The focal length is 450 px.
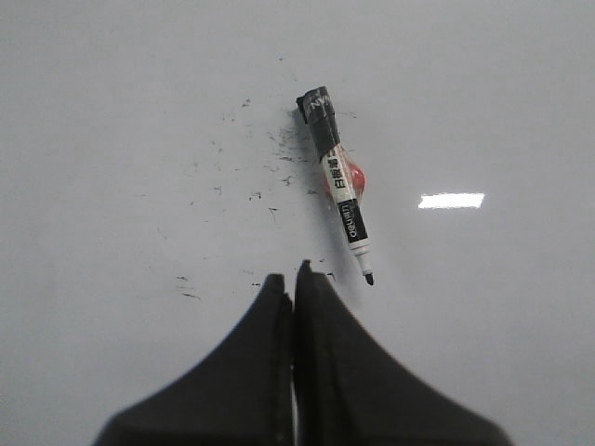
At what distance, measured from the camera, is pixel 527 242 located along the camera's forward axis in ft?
1.08

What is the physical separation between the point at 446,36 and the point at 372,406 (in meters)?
0.33

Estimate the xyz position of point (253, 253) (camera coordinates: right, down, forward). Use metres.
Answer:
(-0.033, 0.037, 0.329)

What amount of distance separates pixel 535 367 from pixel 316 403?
30.7 cm

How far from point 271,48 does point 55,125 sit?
171 millimetres

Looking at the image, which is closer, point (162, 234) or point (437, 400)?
point (437, 400)

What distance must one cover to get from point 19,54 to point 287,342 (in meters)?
0.35

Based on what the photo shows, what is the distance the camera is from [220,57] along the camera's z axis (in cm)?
34.2

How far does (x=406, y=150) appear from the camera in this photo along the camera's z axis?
1.099 ft

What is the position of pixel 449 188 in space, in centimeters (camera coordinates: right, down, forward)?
(11.0, -1.0, 33.2)

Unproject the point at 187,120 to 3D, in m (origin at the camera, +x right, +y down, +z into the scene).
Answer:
(-0.082, -0.061, 0.339)

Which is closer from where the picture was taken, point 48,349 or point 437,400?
point 437,400

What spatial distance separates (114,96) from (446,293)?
0.927 feet

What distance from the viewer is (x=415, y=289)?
1.073 ft

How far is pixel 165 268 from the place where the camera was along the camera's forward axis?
0.33 metres

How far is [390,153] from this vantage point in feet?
1.10

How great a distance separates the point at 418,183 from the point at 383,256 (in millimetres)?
59

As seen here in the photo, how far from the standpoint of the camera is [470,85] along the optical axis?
13.28 inches

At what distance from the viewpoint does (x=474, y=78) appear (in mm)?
338

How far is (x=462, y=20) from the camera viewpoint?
341 mm

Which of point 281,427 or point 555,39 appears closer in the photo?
point 281,427
